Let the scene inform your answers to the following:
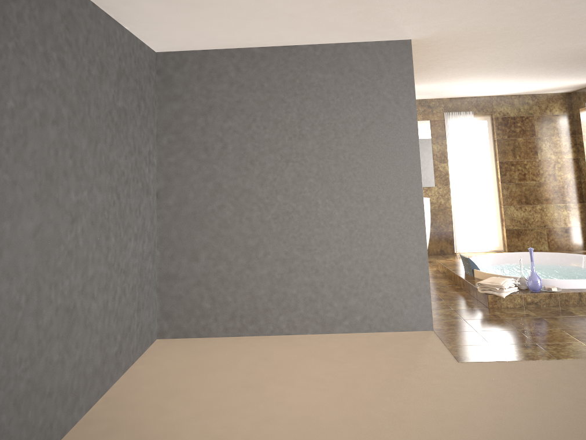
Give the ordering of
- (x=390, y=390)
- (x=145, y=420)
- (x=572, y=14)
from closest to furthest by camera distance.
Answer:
(x=145, y=420)
(x=390, y=390)
(x=572, y=14)

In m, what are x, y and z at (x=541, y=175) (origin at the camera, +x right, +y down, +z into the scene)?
(3.99, -0.72, 8.08)

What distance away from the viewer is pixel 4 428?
242 cm

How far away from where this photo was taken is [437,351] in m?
3.99

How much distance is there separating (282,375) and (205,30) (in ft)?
8.44

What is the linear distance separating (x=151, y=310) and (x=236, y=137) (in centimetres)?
159

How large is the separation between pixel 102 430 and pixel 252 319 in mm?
1675

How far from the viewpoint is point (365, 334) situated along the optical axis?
4.47 m

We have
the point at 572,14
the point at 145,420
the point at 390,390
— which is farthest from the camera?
the point at 572,14

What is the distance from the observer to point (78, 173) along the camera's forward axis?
9.77 feet

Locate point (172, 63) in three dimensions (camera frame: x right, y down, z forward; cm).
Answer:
(-110, -140, 437)

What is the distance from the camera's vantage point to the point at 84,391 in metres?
3.20

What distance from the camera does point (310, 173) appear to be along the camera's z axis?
441cm

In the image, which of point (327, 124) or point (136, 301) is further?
point (327, 124)

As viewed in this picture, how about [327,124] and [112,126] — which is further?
[327,124]

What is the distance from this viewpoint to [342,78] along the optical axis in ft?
14.2

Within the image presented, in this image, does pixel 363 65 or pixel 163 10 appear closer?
pixel 163 10

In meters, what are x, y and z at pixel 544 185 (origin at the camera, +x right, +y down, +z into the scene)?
(4.02, -0.55, 8.08)

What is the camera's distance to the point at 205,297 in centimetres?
453

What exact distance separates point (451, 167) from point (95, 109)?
6238 millimetres

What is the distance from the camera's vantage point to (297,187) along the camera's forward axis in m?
4.42

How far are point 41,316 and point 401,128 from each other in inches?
120

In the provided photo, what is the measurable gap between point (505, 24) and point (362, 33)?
3.85 feet
